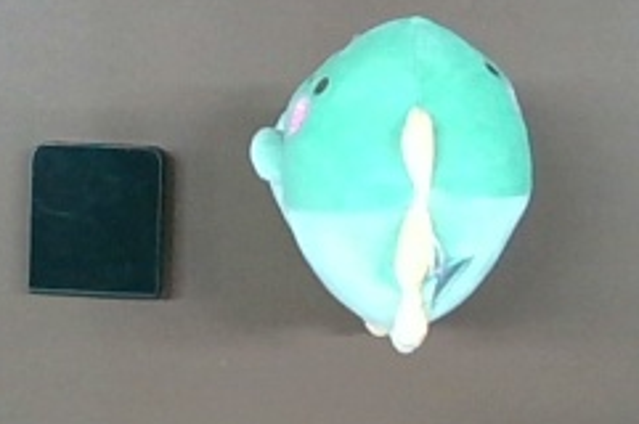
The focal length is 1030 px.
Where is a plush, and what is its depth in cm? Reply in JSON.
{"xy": [393, 162], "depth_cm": 38.8}
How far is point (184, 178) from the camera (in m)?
0.568
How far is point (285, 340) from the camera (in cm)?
56.9
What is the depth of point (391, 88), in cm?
39.5
